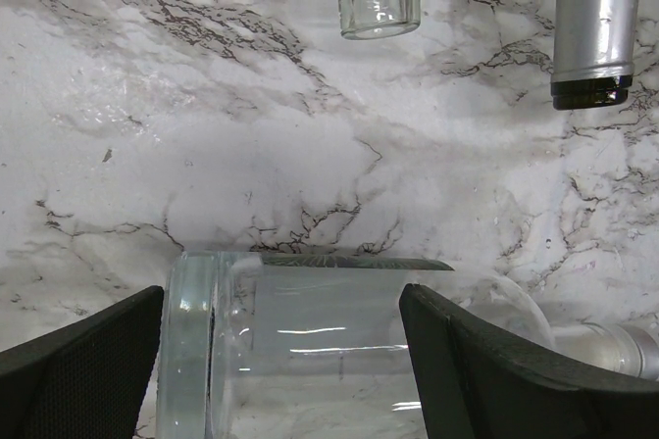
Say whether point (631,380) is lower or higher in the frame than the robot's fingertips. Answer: lower
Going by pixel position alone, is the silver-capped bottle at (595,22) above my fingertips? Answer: yes
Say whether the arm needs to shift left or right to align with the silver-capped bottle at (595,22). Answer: right
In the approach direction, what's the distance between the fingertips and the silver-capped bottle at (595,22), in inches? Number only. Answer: 3.5
